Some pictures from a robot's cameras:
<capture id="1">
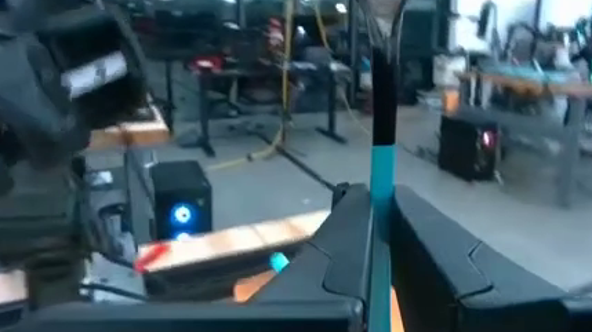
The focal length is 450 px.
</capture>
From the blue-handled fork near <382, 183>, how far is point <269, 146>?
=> ~444 centimeters.
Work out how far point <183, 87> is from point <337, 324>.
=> ~502 centimeters.
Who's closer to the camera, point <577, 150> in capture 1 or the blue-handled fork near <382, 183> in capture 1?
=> The blue-handled fork near <382, 183> in capture 1.
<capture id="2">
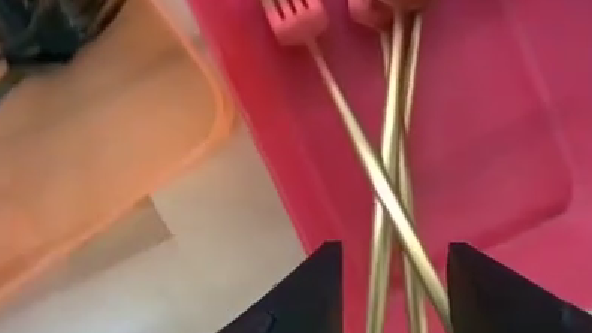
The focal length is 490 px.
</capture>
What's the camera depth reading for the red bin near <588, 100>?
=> ~18 centimeters.
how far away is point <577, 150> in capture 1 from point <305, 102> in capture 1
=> ~290 centimeters.
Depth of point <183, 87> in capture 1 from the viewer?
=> ~484 centimeters.
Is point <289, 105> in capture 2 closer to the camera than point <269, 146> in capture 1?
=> Yes.
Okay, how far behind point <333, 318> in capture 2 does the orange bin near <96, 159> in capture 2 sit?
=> ~14 centimeters.
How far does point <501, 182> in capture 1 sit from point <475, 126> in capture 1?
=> ~51 centimeters.
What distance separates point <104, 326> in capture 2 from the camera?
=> ~23 centimeters.
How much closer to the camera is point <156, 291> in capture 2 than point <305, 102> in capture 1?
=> 484 centimeters.
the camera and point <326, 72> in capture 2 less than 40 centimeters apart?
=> Yes.
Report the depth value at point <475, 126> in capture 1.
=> ~334 centimeters.
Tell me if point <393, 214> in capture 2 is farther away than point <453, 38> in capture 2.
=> No.
